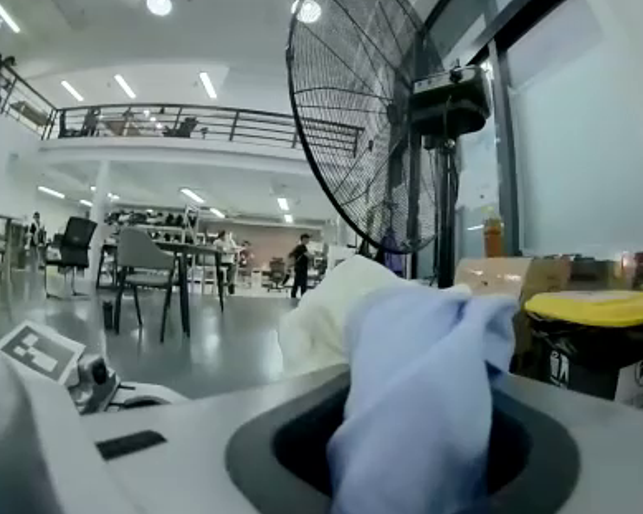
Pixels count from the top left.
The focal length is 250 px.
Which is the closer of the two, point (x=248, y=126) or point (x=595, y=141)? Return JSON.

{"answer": "point (x=595, y=141)"}

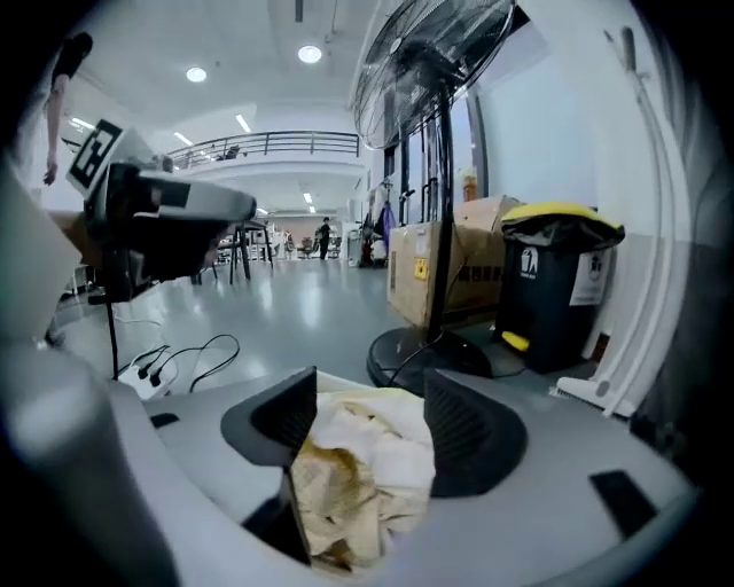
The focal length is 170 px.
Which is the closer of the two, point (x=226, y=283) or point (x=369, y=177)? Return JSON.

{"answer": "point (x=226, y=283)"}

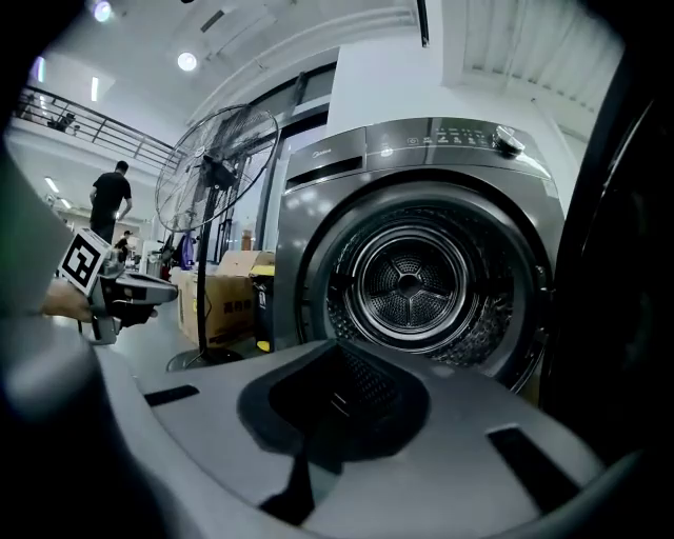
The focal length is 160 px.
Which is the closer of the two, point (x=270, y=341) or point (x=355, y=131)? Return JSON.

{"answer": "point (x=355, y=131)"}

